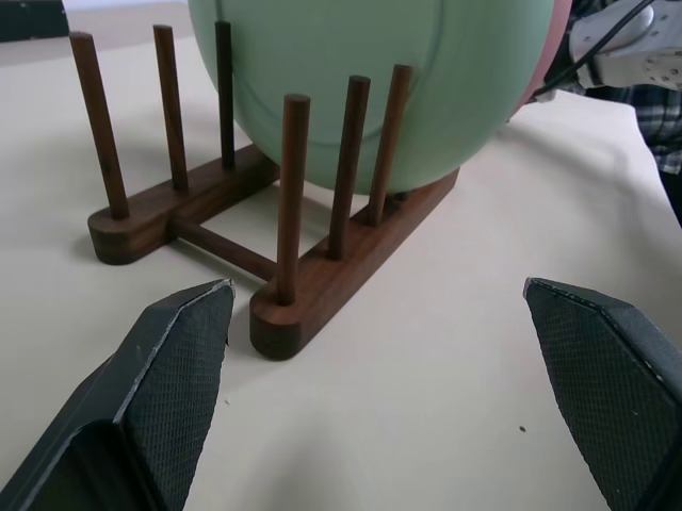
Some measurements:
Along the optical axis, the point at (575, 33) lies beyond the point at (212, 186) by 12.4 cm.
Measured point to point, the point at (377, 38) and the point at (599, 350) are 15.8 cm apart.
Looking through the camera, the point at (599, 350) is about 7.3 cm away.
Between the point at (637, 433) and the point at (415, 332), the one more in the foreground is the point at (637, 433).
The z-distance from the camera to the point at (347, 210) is 18.0 cm.
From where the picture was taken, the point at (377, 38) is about 18.1 cm away.
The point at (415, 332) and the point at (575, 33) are 33.2 cm apart.
